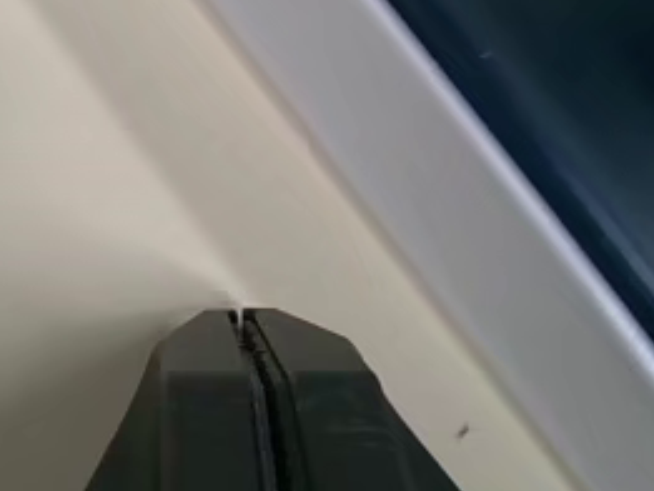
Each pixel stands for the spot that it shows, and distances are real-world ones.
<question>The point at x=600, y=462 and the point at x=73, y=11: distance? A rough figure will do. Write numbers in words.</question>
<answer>seven centimetres</answer>
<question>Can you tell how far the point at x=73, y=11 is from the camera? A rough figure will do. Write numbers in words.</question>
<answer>ten centimetres</answer>
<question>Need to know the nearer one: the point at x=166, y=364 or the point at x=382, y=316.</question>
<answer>the point at x=166, y=364</answer>
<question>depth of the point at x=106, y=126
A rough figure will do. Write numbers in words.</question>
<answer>ten centimetres</answer>
